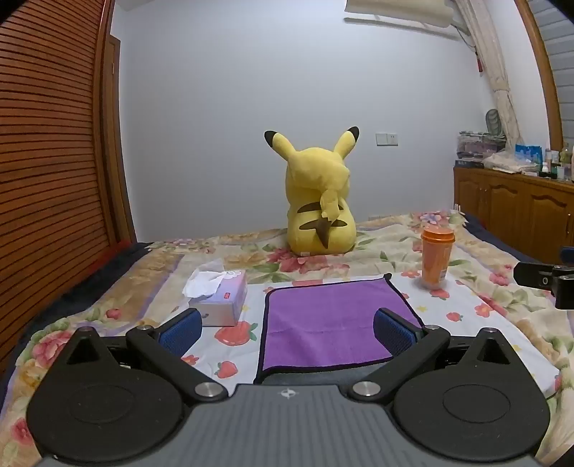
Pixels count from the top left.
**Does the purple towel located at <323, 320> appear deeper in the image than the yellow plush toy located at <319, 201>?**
no

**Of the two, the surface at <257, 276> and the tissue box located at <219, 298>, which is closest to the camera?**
the tissue box located at <219, 298>

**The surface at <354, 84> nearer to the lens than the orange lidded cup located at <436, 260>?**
no

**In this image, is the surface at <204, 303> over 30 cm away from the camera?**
yes

